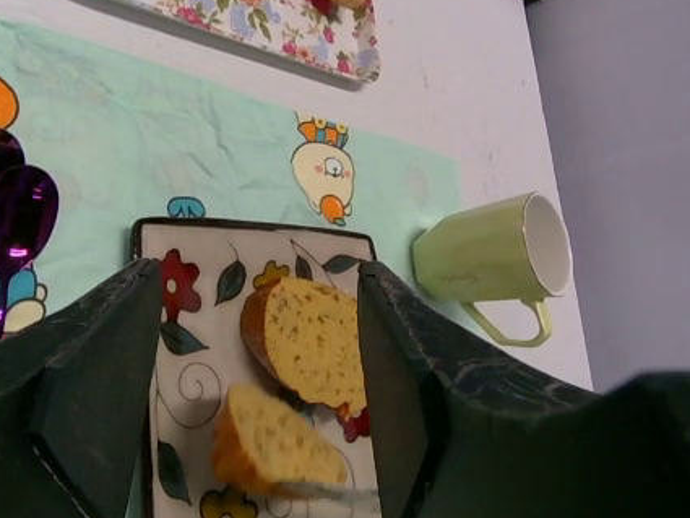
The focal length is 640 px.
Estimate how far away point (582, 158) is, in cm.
85.4
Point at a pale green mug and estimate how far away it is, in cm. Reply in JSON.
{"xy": [495, 252], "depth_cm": 48.5}
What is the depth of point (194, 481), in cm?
35.3
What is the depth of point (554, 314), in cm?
74.0
